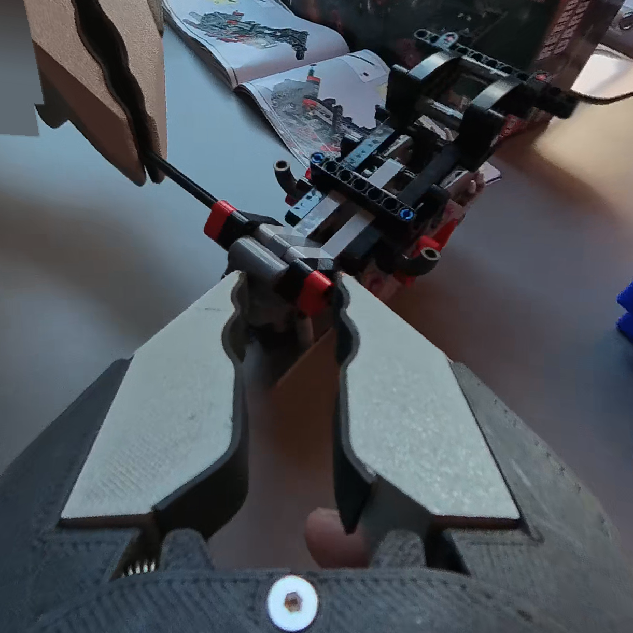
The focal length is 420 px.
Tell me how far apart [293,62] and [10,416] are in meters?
0.354

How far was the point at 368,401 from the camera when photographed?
0.278 ft

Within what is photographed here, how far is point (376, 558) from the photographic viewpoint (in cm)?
5.9

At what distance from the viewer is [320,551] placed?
0.542ft

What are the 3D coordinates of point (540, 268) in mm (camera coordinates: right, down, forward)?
(141, -30, 275)

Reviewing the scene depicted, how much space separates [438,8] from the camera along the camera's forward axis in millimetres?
320

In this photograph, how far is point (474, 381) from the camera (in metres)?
0.092

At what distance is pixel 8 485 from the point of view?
6.4 centimetres

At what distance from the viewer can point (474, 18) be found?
30.3cm

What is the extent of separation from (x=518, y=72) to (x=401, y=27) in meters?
0.203

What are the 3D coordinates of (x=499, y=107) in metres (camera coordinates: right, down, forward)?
(0.084, -0.097, 0.199)

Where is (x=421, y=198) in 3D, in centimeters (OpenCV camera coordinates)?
(4.5, -5.1, 18.5)

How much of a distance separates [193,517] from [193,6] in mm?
507

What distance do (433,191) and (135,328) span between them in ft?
0.526

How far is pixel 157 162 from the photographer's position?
0.174 meters

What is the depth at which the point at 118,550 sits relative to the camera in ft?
0.187
